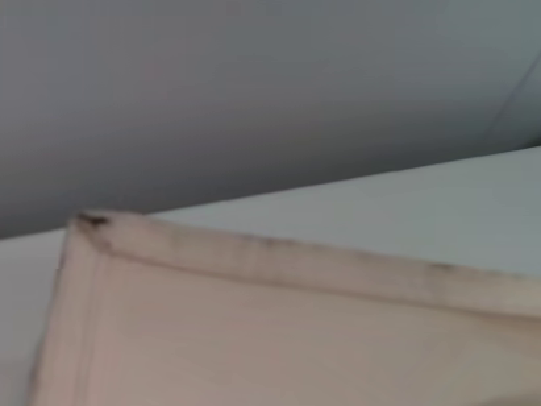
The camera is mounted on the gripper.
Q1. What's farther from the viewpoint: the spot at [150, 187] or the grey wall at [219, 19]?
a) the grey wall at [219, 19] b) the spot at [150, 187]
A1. b

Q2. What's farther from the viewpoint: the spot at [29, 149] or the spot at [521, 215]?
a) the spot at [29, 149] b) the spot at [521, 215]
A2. b

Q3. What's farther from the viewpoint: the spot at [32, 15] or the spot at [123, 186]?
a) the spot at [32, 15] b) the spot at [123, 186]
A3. b

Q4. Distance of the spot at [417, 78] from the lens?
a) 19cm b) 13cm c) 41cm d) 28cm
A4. c

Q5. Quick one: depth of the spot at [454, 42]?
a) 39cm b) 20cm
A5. a

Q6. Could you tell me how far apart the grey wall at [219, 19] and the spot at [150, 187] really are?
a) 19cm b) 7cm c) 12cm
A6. c

